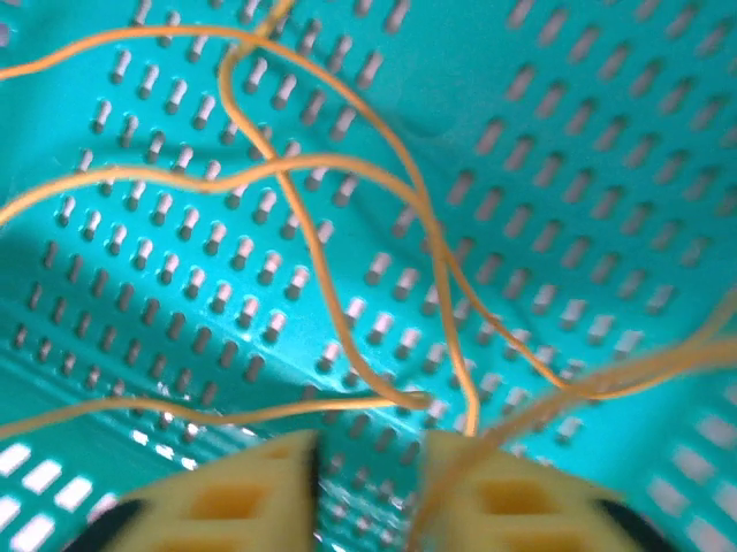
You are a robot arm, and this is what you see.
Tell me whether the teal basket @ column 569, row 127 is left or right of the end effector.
right
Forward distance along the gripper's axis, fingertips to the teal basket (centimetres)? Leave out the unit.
5.1
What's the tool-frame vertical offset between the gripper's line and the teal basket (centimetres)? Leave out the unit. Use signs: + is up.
5.8
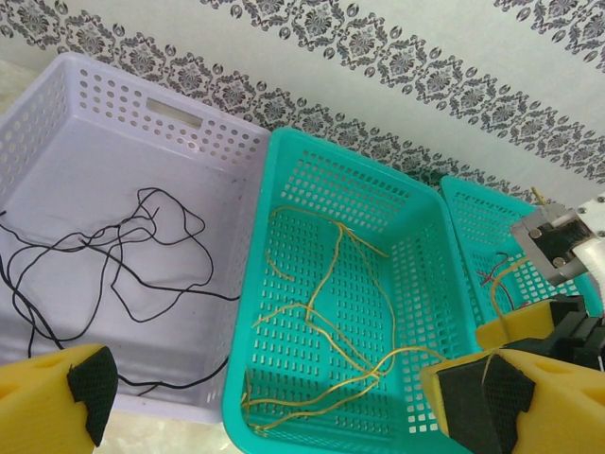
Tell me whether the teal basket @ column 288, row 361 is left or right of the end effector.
left
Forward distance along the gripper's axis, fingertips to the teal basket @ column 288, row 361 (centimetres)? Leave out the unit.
22.8
